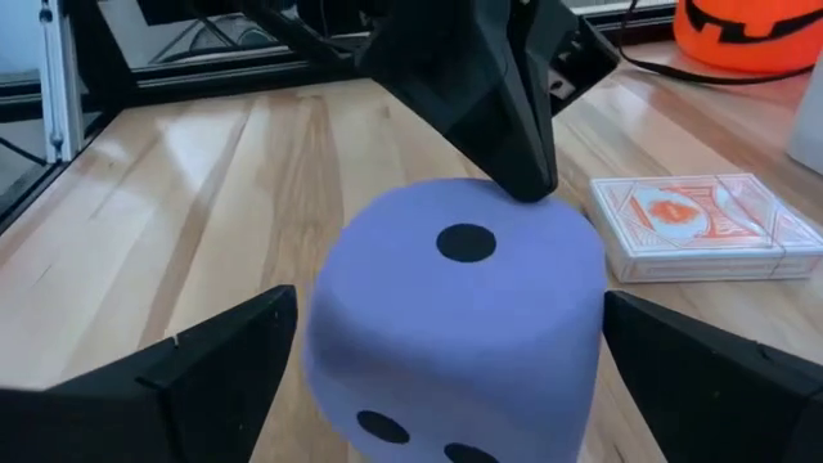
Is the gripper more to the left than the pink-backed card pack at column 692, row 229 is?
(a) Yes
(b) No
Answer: (a) Yes
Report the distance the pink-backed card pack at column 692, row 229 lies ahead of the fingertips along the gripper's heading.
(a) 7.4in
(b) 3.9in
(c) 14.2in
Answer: (b) 3.9in
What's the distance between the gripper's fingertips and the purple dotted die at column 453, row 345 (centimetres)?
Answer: 1.7cm
